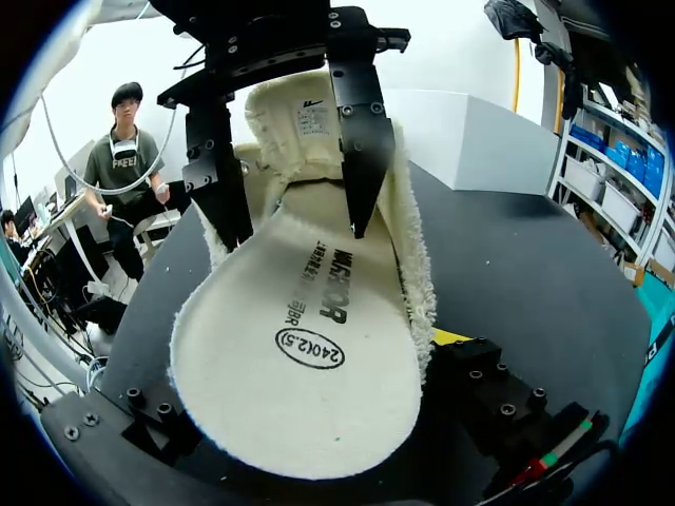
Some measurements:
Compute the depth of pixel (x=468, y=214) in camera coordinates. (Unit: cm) Close to 22.6 cm.
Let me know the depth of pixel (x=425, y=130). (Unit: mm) Its depth is about 311 mm.
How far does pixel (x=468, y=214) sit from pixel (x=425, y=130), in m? They're about 0.179 m apart.
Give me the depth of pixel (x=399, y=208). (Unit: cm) I'd estimate 9.3 cm.
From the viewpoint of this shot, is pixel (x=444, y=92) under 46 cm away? Yep.
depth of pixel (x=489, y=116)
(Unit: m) About 0.209 m.
